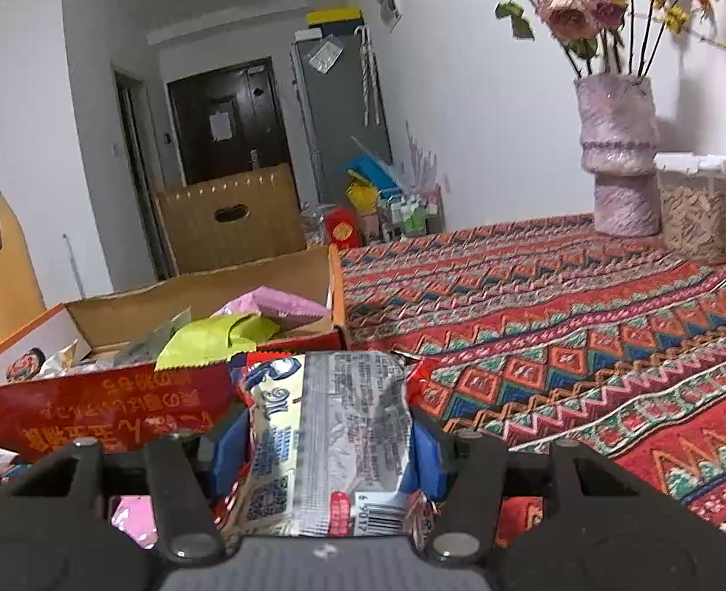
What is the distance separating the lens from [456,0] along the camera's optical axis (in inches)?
49.31

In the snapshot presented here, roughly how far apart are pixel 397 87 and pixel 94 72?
217.7 centimetres

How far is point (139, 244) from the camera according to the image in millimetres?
3159

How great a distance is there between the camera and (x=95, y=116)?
100.67 inches

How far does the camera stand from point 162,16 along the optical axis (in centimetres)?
352.7

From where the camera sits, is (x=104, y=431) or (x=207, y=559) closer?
(x=207, y=559)

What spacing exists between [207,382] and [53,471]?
16.7cm

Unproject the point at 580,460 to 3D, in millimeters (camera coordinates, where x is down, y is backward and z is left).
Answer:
(34, -81, -46)

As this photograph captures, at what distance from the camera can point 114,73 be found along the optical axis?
2.939 metres

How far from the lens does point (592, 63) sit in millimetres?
516

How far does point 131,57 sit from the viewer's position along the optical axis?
129.18 inches

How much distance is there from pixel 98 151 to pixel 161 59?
216.1cm

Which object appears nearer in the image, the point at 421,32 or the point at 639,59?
the point at 639,59

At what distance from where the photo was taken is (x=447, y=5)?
135.1 cm

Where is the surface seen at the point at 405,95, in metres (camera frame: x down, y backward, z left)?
(-1.098, -2.279, -0.246)

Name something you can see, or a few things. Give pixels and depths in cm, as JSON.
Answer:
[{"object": "silver-backed snack bag", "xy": [350, 434], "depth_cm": 12.1}]

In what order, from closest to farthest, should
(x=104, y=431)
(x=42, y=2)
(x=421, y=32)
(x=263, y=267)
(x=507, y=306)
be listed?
(x=104, y=431)
(x=507, y=306)
(x=263, y=267)
(x=421, y=32)
(x=42, y=2)

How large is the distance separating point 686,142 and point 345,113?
265.4cm
